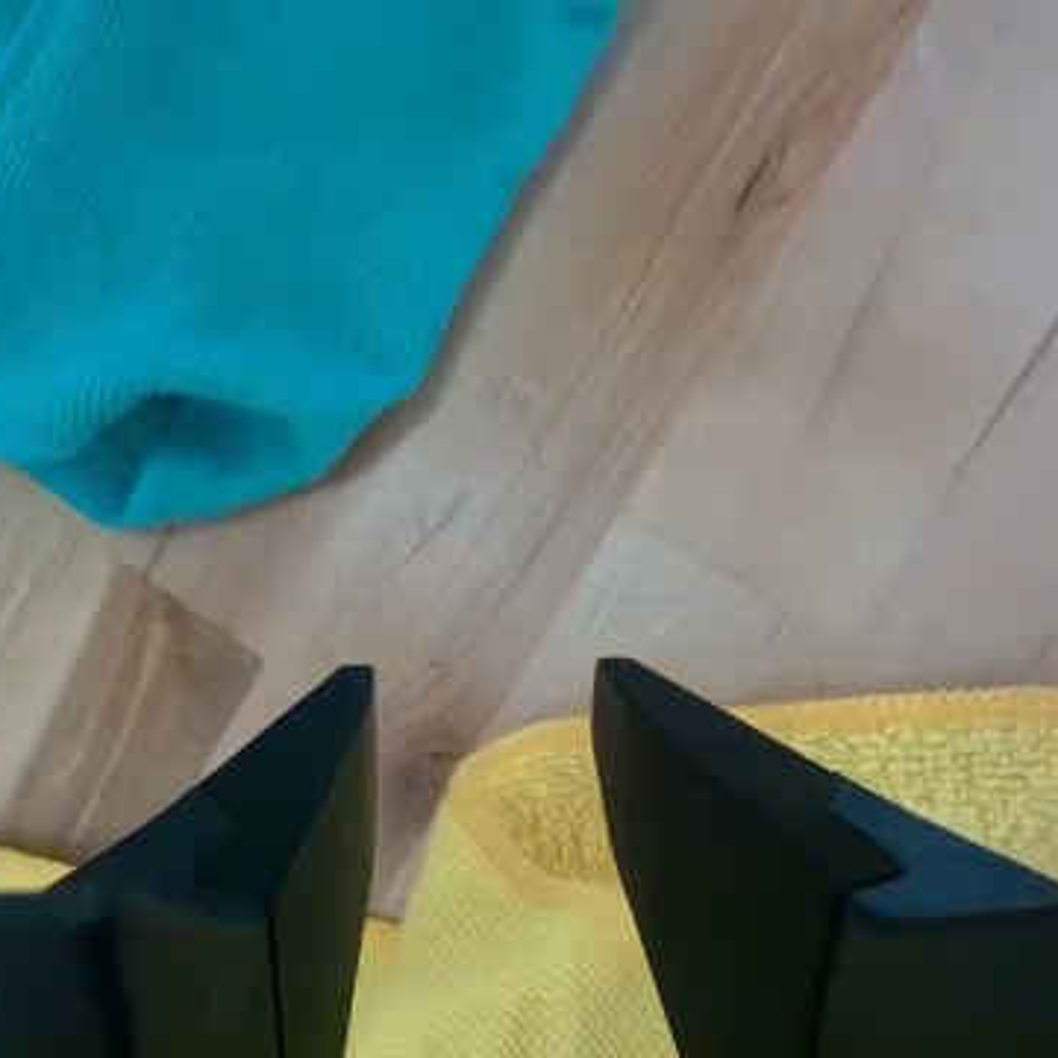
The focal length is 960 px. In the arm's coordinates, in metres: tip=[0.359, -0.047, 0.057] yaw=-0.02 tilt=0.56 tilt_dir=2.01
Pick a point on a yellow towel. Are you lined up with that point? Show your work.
Yellow towel: at (1044, 768)
Spot straight below the gripper: (544, 696)
Error right in the image ≈ 0.076 m
Error up in the image ≈ -0.010 m
Image right, in the arm's axes = (cos(yaw), sin(yaw)) = (cos(-0.02), sin(-0.02)) = (1.000, -0.020)
Image up, in the arm's axes = (-sin(yaw), cos(yaw)) = (0.020, 1.000)
Move = error right × image right + error up × image up = 0.076 × (1.000, -0.020) + (-0.010) × (0.020, 1.000) = (0.076, -0.012) m
Goal = tip + move = (0.359, -0.047) + (0.076, -0.012) = (0.435, -0.059) m
Distance to move = √(0.076² + (-0.012)²) = 0.077 m
Lined up (within 0.02 m)? 0.077 ≥ 0.02, so no
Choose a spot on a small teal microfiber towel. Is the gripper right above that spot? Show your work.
Small teal microfiber towel: at (136, 245)
Spot straight below the gripper: (544, 696)
Error right in the image ≈ -0.080 m
Error up in the image ≈ 0.091 m
Image right, in the arm's axes = (cos(yaw), sin(yaw)) = (cos(-0.02), sin(-0.02)) = (1.000, -0.020)
Image up, in the arm's axes = (-sin(yaw), cos(yaw)) = (0.020, 1.000)
Move = error right × image right + error up × image up = -0.080 × (1.000, -0.020) + 0.091 × (0.020, 1.000) = (-0.078, 0.093) m
Goal = tip + move = (0.359, -0.047) + (-0.078, 0.093) = (0.281, 0.046) m
Distance to move = √((-0.078)² + 0.093²) = 0.121 m
Lined up (within 0.02 m)? 0.121 ≥ 0.02, so no
